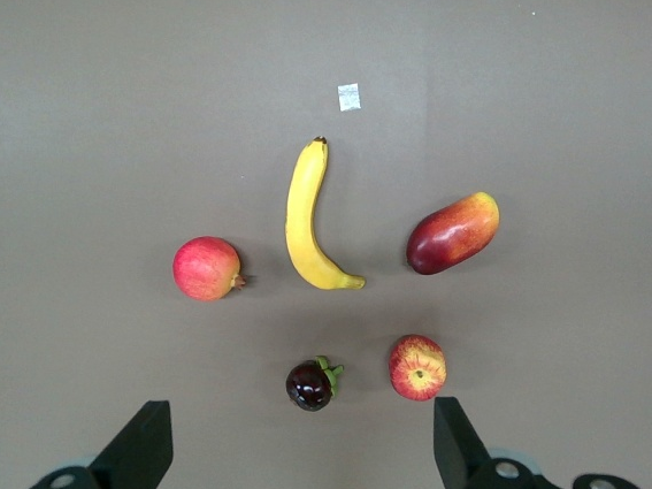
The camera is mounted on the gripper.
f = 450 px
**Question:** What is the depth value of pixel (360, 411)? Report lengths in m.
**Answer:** 0.605 m

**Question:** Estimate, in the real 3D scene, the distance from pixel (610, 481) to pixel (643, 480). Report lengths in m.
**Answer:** 0.671 m

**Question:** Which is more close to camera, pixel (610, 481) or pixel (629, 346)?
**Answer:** pixel (610, 481)

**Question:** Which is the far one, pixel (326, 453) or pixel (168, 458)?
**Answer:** pixel (326, 453)

